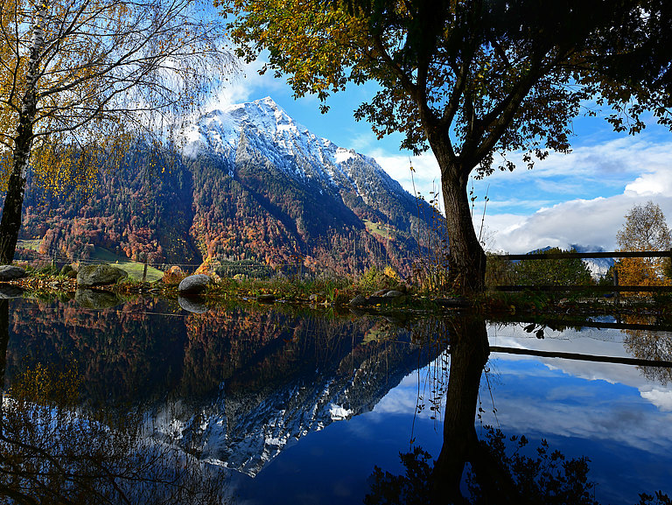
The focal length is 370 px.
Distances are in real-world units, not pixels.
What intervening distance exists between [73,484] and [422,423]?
1.21 m

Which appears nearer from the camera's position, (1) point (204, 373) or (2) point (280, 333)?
(1) point (204, 373)

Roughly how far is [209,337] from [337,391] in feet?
6.09

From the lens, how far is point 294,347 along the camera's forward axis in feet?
10.2

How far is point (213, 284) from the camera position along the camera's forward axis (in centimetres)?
1037

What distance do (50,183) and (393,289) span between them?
34.3 ft

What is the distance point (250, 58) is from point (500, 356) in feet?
29.6

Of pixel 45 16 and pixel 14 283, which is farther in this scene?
pixel 14 283

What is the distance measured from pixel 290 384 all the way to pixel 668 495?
1580mm

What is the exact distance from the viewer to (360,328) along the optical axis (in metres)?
4.27

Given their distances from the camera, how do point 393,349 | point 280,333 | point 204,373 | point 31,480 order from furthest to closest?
1. point 280,333
2. point 393,349
3. point 204,373
4. point 31,480

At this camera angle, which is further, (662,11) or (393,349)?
(662,11)

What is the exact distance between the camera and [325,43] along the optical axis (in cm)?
721

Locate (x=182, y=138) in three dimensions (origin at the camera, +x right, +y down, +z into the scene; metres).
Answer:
(-3.82, -2.83, 9.09)

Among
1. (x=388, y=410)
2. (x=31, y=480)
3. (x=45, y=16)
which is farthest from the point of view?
(x=45, y=16)

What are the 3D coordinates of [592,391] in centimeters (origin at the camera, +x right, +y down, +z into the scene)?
(143, 78, 204)

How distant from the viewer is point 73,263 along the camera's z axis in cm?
1583

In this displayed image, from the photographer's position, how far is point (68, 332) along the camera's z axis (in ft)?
11.4

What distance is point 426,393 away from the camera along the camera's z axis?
6.38ft

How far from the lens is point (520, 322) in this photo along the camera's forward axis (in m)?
5.09

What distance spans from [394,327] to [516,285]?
14.1 ft

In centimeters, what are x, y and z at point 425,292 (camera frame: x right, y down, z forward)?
(179, 80, 729)

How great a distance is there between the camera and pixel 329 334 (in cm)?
384
